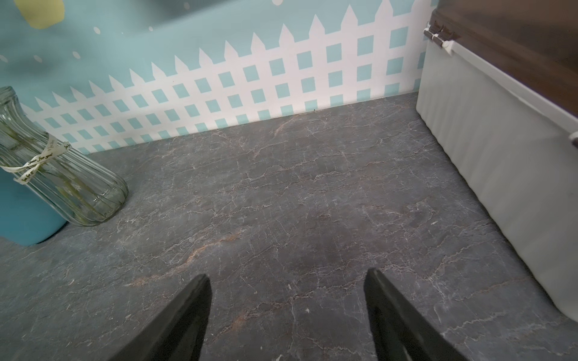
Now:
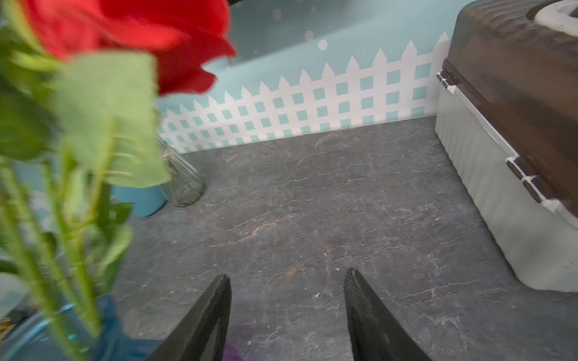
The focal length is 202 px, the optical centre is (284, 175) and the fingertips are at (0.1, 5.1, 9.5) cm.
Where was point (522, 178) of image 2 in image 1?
out of view
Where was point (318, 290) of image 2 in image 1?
[280, 349]
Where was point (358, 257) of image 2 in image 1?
[336, 289]
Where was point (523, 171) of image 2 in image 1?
out of view
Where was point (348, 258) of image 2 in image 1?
[321, 291]
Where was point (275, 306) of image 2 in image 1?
out of view
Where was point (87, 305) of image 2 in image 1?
out of view
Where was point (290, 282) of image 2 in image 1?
[238, 339]
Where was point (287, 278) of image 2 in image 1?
[233, 332]
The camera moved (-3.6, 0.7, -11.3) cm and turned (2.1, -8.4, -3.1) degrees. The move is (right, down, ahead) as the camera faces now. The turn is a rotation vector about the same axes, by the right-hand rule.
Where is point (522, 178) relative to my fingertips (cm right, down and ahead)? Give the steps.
In image 1: out of view, so can't triangulate
Depth by eye ≈ 19.8 cm
Right of the camera = (x - centre x) · depth / focal length = (522 - 284) · 19.8 / 202 = 23.3 cm
Down from the camera = (y - centre y) · depth / focal length = (178 - 175) · 19.8 / 202 = 0.3 cm
Offset = (right, down, depth) - fingertips = (23.3, 0.3, 19.8) - (0.1, 5.1, 9.5) = (23.2, -4.8, 10.3) cm
Is that point where the fingertips would close? no
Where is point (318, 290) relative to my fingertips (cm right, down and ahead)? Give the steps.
In image 1: (280, 349)
Lens distortion: small
Corrected for the turn = (280, 349) rotated by (-2.1, 8.4, 3.1) degrees = (300, 363)
Disparity in y = 363 - 290 = 73 px
Pixels from centre = 363 - 175 = 188 px
Depth = (focal length · move down - pixels from centre · move ahead) / disparity = (202 · 0.7 - 188 · (-11.3)) / 73 = (141.4 - (-2124.4)) / 73 = 2265.8 / 73 = 31.0 cm
Right of the camera ≈ 5.3 cm
Down from the camera ≈ 16.5 cm
Offset = (right, down, depth) - fingertips = (5.3, 16.5, 31.0) - (0.1, 5.1, 9.5) = (5.2, 11.4, 21.5) cm
Is that point where the fingertips would close? no
